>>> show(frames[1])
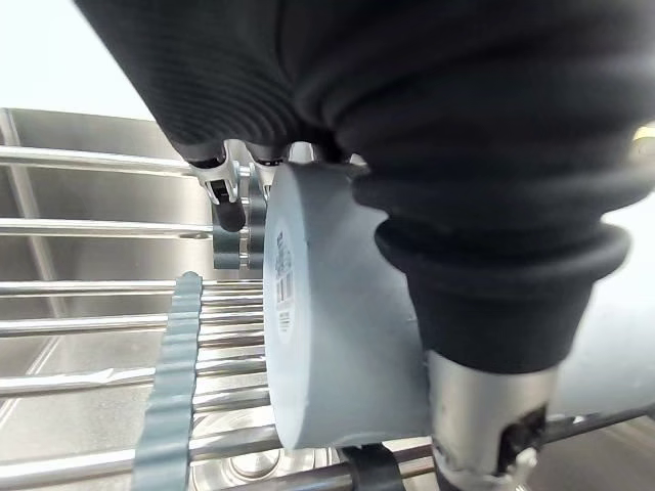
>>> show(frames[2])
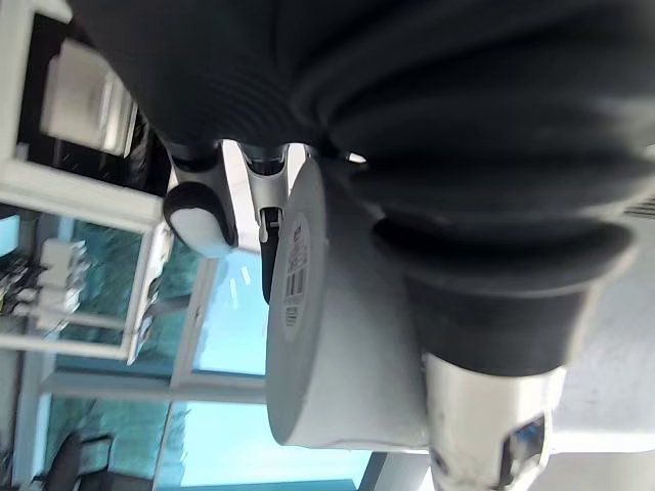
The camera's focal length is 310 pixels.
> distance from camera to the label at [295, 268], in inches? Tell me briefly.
3.6 inches.
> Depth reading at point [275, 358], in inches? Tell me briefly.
The camera is 3.8 inches from point [275, 358].
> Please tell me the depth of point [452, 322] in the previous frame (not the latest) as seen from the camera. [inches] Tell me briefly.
About 2.4 inches.
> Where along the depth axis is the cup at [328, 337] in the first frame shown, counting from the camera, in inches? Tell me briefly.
The depth is 2.9 inches.
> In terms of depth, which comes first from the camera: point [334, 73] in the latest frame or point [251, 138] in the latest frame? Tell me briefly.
Point [334, 73] in the latest frame is the nearer one.
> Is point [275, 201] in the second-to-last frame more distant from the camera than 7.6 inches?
no
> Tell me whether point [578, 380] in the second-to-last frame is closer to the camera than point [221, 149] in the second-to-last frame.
yes
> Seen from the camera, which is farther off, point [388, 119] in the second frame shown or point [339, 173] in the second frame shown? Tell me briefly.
That's point [339, 173] in the second frame shown.
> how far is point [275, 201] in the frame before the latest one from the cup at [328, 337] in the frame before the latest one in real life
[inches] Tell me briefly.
Estimated: 1.9 inches.
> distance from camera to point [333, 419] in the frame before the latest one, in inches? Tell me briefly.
3.1 inches from the camera.
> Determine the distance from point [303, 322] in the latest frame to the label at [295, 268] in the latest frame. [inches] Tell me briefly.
approx 0.8 inches
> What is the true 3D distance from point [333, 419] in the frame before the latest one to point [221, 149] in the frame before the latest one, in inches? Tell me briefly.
About 3.8 inches, straight-line.
